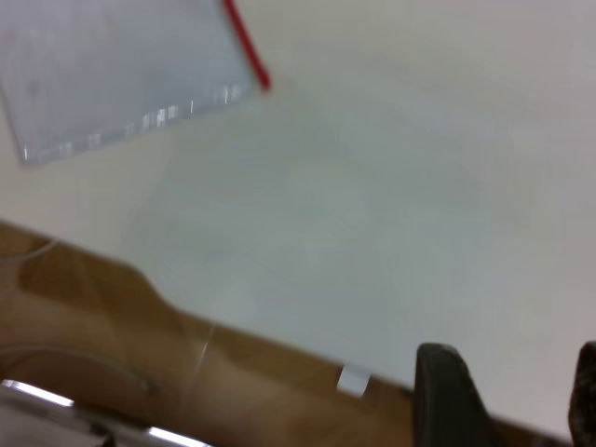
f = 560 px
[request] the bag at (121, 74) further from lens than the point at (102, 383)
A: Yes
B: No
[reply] B: No
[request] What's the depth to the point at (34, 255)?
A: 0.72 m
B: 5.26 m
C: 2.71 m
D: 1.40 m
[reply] D: 1.40 m
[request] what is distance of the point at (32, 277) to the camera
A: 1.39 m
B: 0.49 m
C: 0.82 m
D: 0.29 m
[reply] A: 1.39 m
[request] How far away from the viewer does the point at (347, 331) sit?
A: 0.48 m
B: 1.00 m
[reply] A: 0.48 m
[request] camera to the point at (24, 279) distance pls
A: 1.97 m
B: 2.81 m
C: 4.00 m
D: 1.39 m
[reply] D: 1.39 m
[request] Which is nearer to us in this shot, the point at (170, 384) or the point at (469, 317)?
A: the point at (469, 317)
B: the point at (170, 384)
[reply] A: the point at (469, 317)
